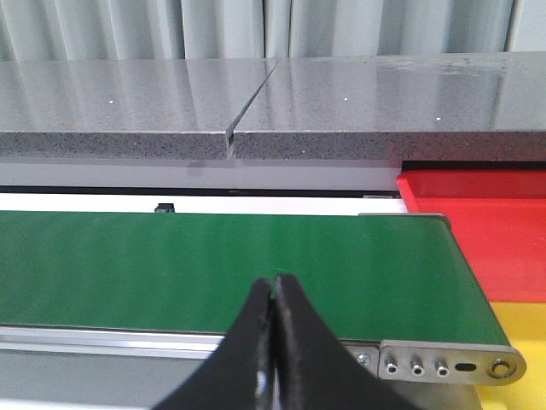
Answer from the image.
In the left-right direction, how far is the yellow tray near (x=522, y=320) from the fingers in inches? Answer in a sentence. It's 7.6 inches right.
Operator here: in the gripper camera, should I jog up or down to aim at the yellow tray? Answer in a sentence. Move the hand down.
